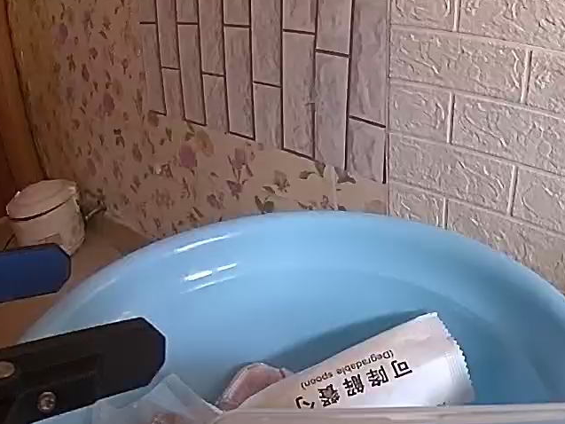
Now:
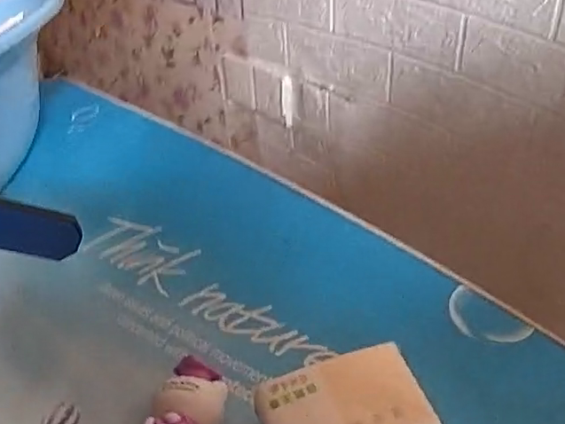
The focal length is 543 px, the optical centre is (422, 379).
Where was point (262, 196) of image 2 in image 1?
out of view
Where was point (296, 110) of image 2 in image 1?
hidden
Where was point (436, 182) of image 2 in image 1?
out of view
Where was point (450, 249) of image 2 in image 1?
out of view
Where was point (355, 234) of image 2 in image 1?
out of view
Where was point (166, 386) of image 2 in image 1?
out of view
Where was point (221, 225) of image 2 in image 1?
out of view
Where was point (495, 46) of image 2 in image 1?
out of view
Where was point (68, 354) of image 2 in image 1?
out of view
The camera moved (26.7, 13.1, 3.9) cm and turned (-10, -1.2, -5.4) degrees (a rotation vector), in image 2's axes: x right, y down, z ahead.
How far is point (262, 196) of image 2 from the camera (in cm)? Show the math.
In image 1: out of view, so can't triangulate
Estimated depth ≈ 23.6 cm
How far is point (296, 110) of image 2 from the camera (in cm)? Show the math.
In image 1: hidden, so can't triangulate
Estimated depth ≈ 73.2 cm
